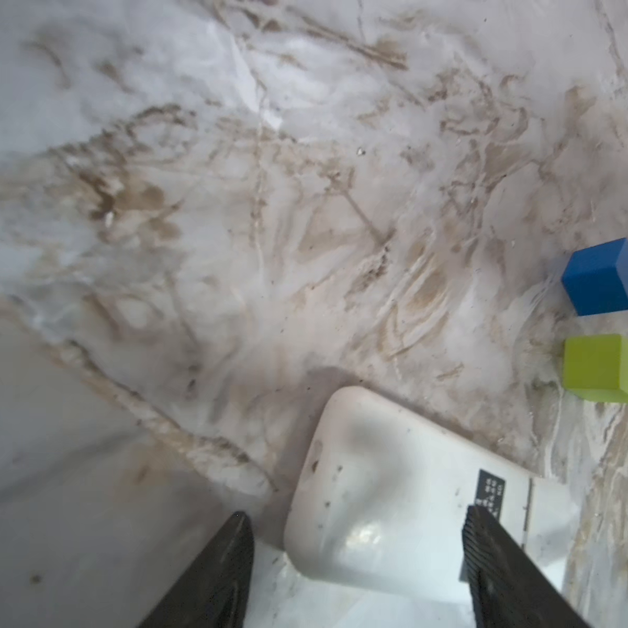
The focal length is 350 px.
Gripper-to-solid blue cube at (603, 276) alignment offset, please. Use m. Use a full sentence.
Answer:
Aligning the claw with the solid blue cube at (603, 276) in the end effector's frame takes 0.145 metres to the right and 0.022 metres up.
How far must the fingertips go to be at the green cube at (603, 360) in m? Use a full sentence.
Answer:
The distance separating the green cube at (603, 360) from the fingertips is 0.175 metres.
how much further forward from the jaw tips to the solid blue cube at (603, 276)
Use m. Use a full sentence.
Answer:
Only counting the approach direction, the solid blue cube at (603, 276) is forward of the fingertip plane by 0.133 metres.
